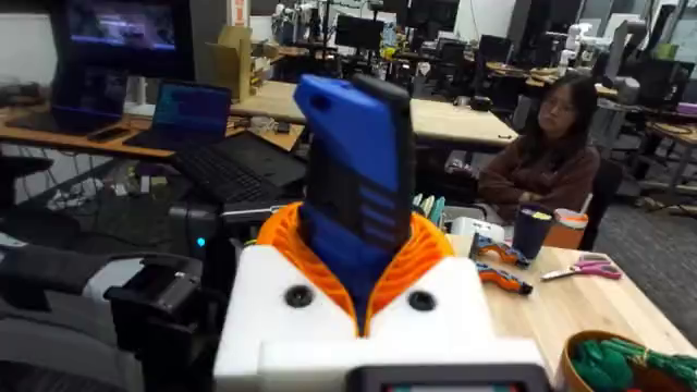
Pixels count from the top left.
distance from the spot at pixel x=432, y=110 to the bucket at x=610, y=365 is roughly 2.6 metres
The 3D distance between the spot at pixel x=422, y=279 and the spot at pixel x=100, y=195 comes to 3.3 metres.
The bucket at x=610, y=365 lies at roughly 0.5 metres from the camera.
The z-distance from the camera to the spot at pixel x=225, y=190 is 1.0 metres.
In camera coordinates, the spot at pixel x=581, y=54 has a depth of 4.6 metres.
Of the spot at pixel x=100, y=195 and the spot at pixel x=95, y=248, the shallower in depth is the spot at pixel x=95, y=248.
